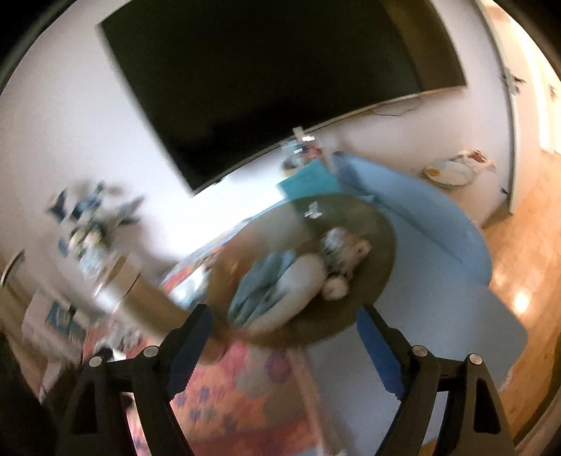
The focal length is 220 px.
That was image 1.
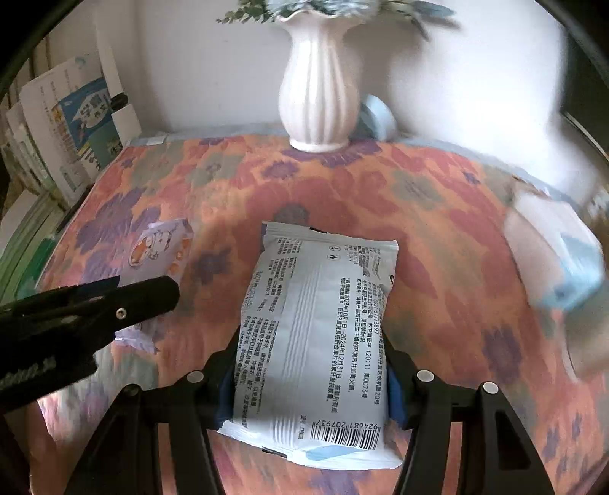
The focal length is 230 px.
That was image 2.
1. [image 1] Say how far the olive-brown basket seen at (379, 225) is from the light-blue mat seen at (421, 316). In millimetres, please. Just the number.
128
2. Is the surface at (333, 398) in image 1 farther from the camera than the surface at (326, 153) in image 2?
no
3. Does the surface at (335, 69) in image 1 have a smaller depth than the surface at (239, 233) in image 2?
no
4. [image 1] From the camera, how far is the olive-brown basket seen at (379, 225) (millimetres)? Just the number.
260
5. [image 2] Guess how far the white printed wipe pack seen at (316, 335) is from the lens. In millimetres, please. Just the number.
89
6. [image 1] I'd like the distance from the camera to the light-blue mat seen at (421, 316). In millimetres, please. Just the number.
209
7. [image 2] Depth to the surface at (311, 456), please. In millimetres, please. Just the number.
67
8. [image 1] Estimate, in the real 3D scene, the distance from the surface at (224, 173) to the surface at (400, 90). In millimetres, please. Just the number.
473
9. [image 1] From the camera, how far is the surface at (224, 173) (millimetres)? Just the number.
401
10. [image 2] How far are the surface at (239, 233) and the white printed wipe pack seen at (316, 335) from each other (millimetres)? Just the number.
112
